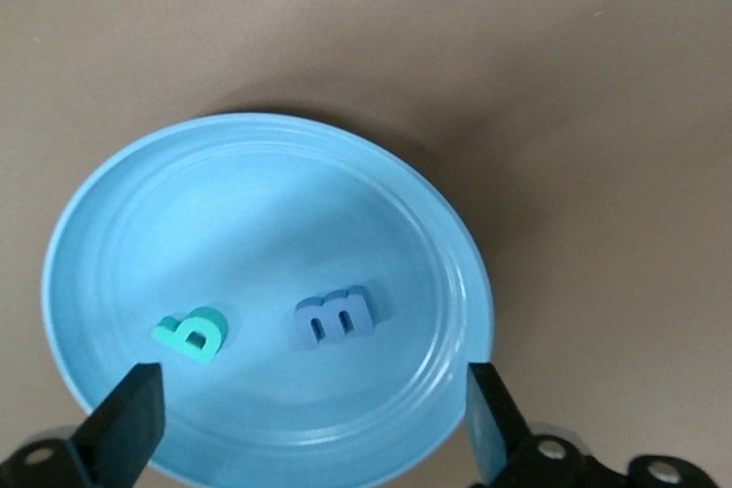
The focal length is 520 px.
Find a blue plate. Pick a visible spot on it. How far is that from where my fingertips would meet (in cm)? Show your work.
Where the fingertips would meet: at (316, 375), depth ≈ 16.4 cm
Blue plate: at (118, 214), depth ≈ 22.9 cm
Forward = object depth - fingertip depth = 22.9 - 16.4 = 6.5 cm
Right of the fingertips ≈ -9.2 cm
Down from the fingertips ≈ -4.6 cm
Distance = sqrt(forward^2 + right^2 + down^2) = sqrt(6.5^2 + (-9.2)^2 + (-4.6)^2) = 12.2 cm
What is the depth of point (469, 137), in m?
0.223
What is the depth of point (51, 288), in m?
0.224
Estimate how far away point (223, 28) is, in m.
0.213
